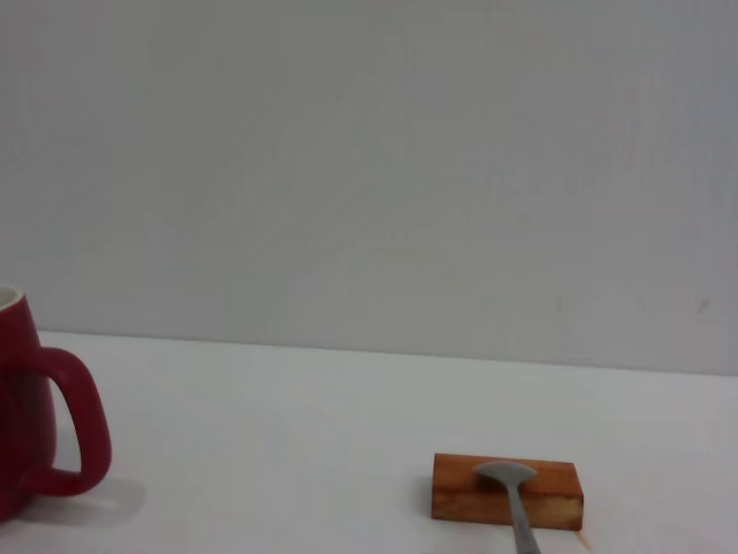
spoon bowl (x, y) ... (510, 479)
pixel (504, 222) depth ... 0.450 m
pixel (647, 31) distance from viewpoint ... 0.406 m
